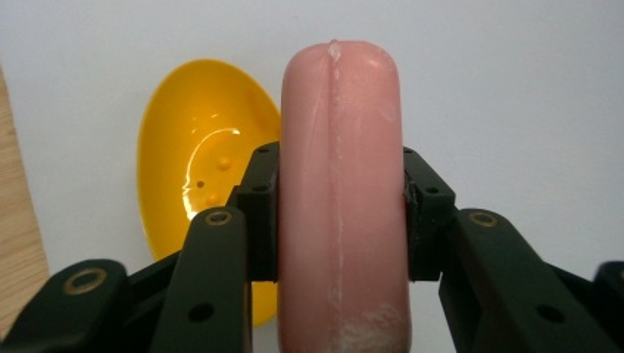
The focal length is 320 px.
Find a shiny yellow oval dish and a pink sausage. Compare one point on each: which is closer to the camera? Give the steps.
Shiny yellow oval dish: pixel (202, 169), depth ≈ 17.4 cm
Pink sausage: pixel (339, 191), depth ≈ 7.3 cm
Comparison: 7.3 < 17.4
Closer: pink sausage
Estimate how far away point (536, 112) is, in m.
0.235
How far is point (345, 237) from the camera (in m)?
0.072
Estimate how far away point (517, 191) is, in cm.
21.4
